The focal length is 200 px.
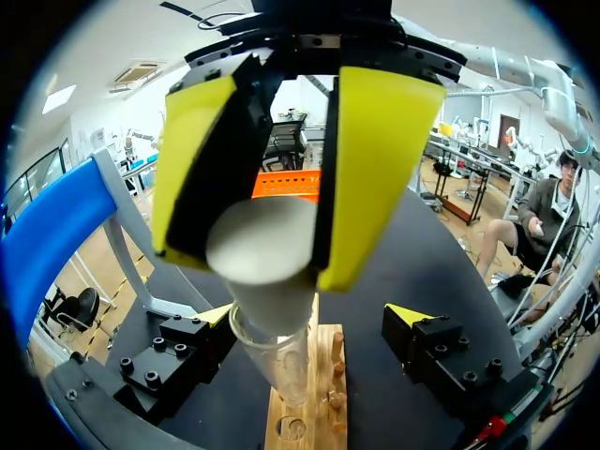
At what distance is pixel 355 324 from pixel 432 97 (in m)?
0.268

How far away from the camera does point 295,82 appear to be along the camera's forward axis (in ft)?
12.214

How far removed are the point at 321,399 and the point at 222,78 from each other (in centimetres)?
27.0

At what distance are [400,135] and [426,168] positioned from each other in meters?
4.371

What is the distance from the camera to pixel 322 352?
21.0cm

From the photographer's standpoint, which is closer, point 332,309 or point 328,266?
point 328,266

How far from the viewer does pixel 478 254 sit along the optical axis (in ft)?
4.486

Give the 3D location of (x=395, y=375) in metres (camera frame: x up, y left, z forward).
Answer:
(-0.174, -0.106, 0.184)

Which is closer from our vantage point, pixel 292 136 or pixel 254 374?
pixel 254 374

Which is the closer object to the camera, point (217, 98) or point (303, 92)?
point (217, 98)

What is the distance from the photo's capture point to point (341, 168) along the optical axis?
61 millimetres

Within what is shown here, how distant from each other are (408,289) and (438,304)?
6.1cm

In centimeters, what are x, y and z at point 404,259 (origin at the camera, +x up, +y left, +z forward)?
(-4.8, -18.5, 35.3)

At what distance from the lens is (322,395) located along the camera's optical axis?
16.4 centimetres

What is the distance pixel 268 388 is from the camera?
182 mm

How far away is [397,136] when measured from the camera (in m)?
0.060

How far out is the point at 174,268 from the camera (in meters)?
0.198

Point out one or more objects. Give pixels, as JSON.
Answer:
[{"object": "white tapered stopper", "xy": [262, 248]}, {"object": "clear glass test tube", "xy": [286, 370]}]
